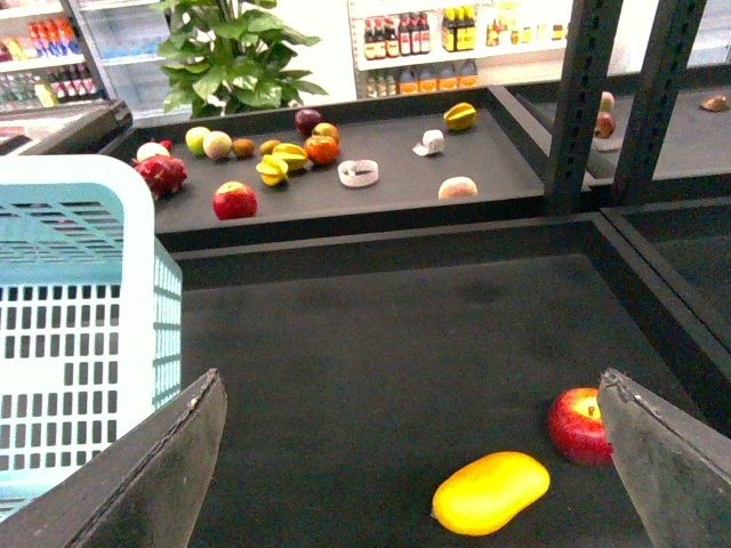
Where in the image do you see a red apple, and how far from the camera (in inches)?
=> (x=581, y=426), 18 inches
